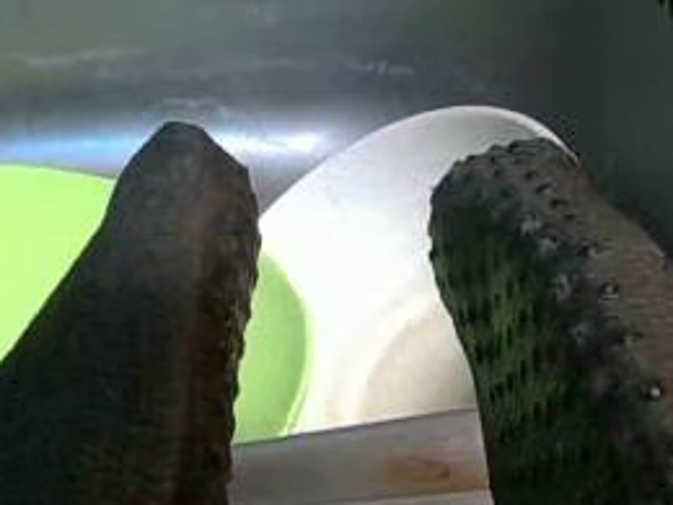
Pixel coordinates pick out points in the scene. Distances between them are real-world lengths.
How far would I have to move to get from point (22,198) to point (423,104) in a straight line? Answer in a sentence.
The Euclidean distance from point (22,198) to point (423,104) measures 18.2 centimetres.
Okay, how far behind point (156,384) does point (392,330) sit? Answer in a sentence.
Point (392,330) is farther from the camera than point (156,384) by 32.2 centimetres.
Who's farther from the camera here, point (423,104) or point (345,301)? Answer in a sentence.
Of the two, point (423,104) and point (345,301), the farther is point (423,104).
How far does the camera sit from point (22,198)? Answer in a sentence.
The estimated depth of point (22,198) from the camera is 44.6 centimetres.
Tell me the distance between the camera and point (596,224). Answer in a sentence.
Relative to the camera, point (596,224) sits at a depth of 8.5 centimetres.
